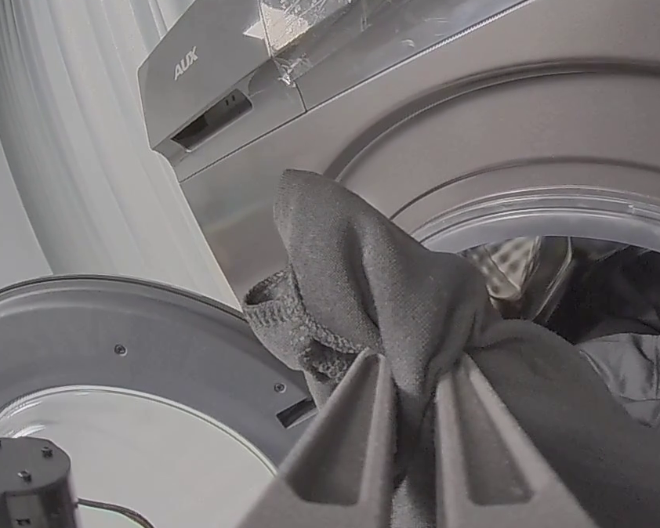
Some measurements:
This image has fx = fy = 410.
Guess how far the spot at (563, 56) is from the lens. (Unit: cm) 14.0 centimetres
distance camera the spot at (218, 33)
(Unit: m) 0.261 metres
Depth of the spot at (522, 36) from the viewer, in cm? 14.5 centimetres
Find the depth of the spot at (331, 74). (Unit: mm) 218 millimetres
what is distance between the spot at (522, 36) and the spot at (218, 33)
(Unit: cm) 21.7 centimetres
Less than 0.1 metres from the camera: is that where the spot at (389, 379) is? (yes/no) yes
